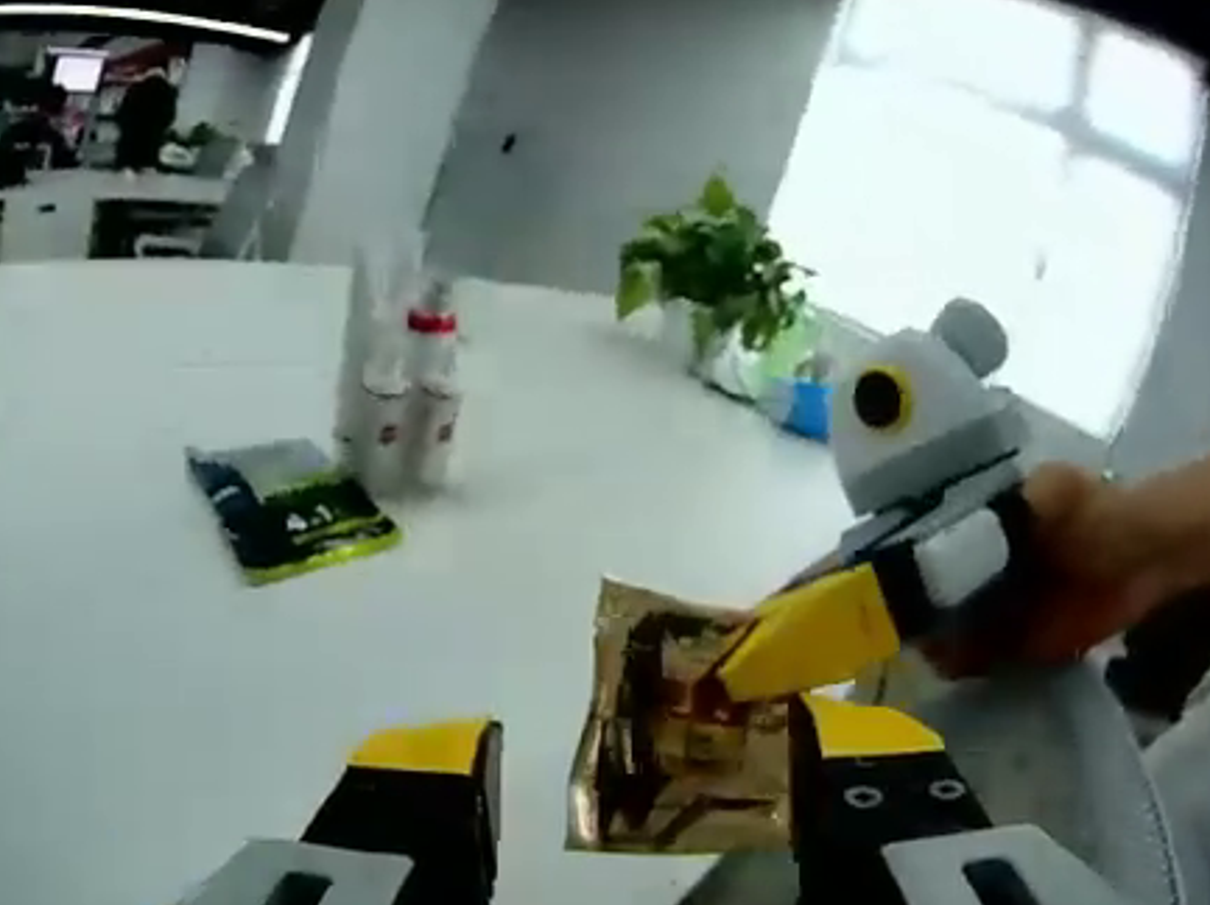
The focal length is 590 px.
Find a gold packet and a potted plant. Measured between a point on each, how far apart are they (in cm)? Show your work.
Gold packet: at (677, 772), depth: about 12.1 cm
Potted plant: at (702, 258), depth: about 106.7 cm
Difference in the image plane: about 42.6 cm
Depth difference = 106.7 - 12.1 = 94.6 cm
Distance = sqrt(difference in the image plane^2 + depth difference^2) = sqrt(42.6^2 + 94.6^2) = 103.7 cm
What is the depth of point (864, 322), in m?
2.346
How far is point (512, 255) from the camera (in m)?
3.259
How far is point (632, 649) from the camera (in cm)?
13.0
